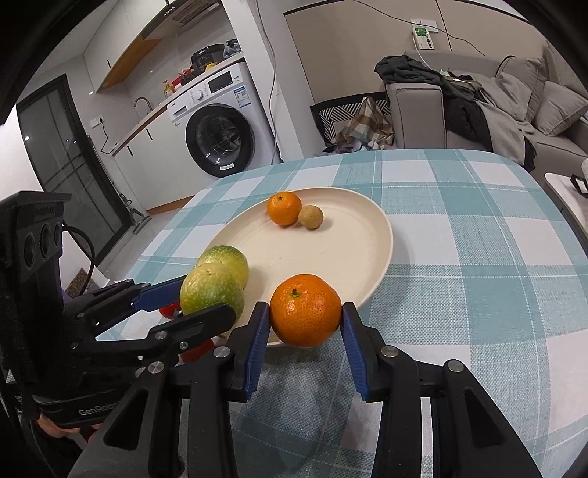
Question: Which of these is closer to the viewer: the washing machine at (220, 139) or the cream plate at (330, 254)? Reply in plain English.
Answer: Checking the washing machine at (220, 139) against the cream plate at (330, 254), the one with less depth is the cream plate.

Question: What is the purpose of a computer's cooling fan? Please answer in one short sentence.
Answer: A cooling fan moves air to carry heat away from the computer's components.

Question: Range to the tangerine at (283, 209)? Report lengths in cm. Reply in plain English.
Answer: By my estimate, the tangerine at (283, 209) is 24.5 centimetres from the camera.

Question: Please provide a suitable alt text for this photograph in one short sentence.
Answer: A black gripper reaches around an orange fruit beside a plate on a checked tablecloth.

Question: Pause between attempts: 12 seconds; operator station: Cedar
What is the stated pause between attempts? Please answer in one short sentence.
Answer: The stated pause between attempts is 12 seconds.

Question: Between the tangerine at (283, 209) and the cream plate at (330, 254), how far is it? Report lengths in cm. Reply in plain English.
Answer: The actual distance between the cream plate at (330, 254) and the tangerine at (283, 209) is close to 7.6 centimetres.

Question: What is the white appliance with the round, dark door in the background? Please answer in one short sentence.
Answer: It is a washing machine.

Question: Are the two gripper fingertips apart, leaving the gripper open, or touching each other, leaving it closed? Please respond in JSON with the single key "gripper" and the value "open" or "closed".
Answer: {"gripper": "open"}

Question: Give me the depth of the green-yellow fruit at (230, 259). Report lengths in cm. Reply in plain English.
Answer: Seen from the camera, the green-yellow fruit at (230, 259) lies at a depth of 18.9 centimetres.

